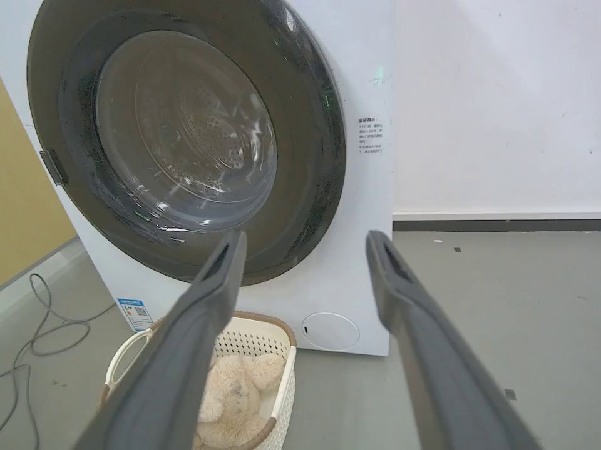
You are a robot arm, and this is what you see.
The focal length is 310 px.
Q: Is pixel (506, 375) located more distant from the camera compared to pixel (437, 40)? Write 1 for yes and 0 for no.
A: 0
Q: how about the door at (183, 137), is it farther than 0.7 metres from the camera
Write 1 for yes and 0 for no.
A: 0
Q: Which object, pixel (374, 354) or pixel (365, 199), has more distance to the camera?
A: pixel (374, 354)
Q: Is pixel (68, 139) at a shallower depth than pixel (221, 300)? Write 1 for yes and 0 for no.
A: 0
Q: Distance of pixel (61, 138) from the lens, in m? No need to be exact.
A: 0.47 metres
